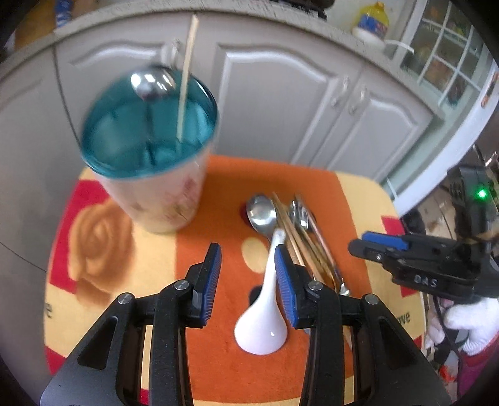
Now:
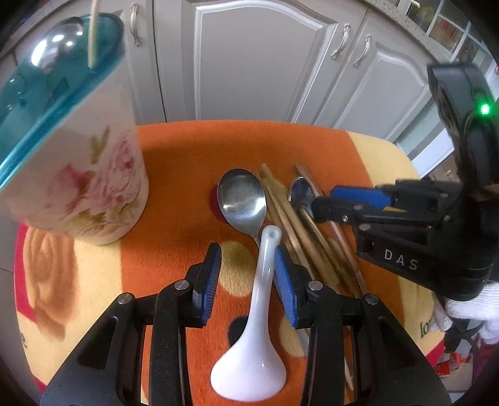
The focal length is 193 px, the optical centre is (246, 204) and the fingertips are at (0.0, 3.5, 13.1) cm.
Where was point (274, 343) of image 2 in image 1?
[280, 309]
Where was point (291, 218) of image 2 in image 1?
[290, 227]
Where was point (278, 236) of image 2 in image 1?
[283, 237]
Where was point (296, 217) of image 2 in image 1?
[294, 226]
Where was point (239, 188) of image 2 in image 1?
[260, 205]
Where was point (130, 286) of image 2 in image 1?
[182, 263]
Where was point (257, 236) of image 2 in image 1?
[270, 236]
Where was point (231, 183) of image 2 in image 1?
[256, 201]
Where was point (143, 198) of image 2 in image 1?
[195, 204]
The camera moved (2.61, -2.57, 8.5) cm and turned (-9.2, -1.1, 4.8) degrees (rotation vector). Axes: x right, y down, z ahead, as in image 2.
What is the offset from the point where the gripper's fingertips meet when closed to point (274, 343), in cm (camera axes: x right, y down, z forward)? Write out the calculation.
Match in image 1: (280, 309)
Lens distortion: too large to triangulate
Estimated depth ≈ 11.3 cm
Right of the camera ≈ 2.0 cm
Down from the camera ≈ 10.2 cm
From the fingertips = (right, down, depth) − fingertips = (2.0, 10.2, 11.3) − (0.0, 3.5, 13.1) = (2.0, 6.7, -1.8) cm
Between the fingers? no
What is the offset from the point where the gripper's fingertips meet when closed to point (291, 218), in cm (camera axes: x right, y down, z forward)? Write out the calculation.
Match in image 1: (290, 227)
Lens distortion: small
Corrected for the turn = (290, 227) rotated by (9.2, 1.1, -4.8) degrees = (294, 192)
Disparity in y = 192 − 218 = -26 px
Pixels from centre = 192 − 204 = -12 px
Depth = (focal length × move down − pixels from centre × move ahead) / disparity = (193 × (-2.57) − (-12) × 8.5) / (-26) = (-496.01 − (-102)) / (-26) = -394.01 / (-26) = 15.2 cm
Right of the camera = (x − centre x) × depth / focal length = (291 − 246) × 15.2 / 193 = 3.5 cm
Down from the camera = (y − centre y) × depth / focal length = (218 − 204) × 15.2 / 193 = 1.1 cm
From the fingertips = (right, down, depth) − fingertips = (3.5, 1.1, 15.2) − (0.0, 3.5, 13.1) = (3.5, -2.4, 2.1) cm
Between the fingers? no
